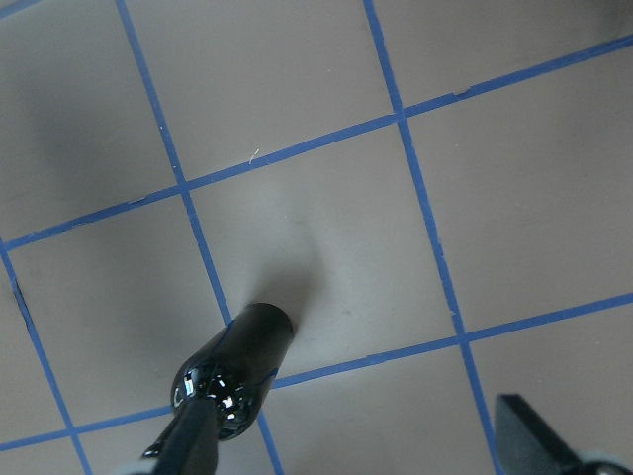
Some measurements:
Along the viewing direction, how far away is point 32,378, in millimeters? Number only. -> 556
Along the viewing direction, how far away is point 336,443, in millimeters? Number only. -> 515
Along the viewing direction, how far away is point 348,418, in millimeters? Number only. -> 508
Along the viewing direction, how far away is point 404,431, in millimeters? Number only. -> 502
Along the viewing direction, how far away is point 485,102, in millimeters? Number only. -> 440
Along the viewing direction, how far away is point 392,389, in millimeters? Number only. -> 496
